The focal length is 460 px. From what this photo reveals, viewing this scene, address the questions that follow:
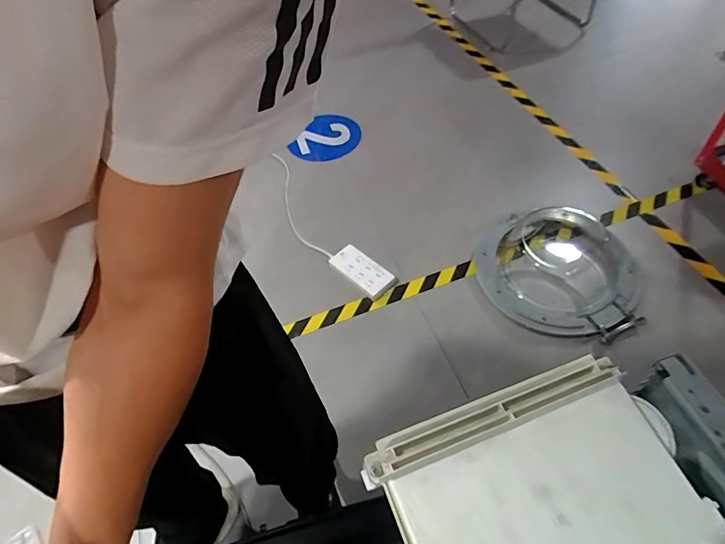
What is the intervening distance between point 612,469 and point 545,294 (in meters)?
1.017

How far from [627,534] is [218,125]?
0.289 meters

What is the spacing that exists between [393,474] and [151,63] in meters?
0.225

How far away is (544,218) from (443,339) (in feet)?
1.541

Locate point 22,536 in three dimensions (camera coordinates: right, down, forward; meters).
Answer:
(-0.728, 0.567, 0.990)

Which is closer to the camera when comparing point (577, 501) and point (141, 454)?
point (577, 501)

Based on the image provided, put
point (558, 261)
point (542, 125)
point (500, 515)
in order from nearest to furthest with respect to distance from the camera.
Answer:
point (500, 515) → point (558, 261) → point (542, 125)

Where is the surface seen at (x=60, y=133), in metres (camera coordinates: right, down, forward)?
(-0.114, -0.052, 0.174)

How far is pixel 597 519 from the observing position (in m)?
0.247

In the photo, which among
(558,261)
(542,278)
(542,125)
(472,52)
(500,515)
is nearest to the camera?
(500,515)

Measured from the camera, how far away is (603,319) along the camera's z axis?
1.118m

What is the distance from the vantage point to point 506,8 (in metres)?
1.711

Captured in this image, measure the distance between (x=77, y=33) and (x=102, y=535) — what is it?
311mm

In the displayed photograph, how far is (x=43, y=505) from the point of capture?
1.014 metres

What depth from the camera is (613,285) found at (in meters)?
1.144

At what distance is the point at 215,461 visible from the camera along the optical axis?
1030mm

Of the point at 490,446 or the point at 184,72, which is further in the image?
the point at 490,446

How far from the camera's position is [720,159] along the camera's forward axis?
1.170 m

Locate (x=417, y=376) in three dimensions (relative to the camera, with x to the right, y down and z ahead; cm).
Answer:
(13.5, 26.0, 114.7)

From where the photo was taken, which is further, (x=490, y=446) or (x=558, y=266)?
(x=558, y=266)

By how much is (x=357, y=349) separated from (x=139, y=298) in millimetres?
989

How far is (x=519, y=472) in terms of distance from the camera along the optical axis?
260 mm

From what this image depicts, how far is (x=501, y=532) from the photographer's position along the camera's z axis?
0.243 m
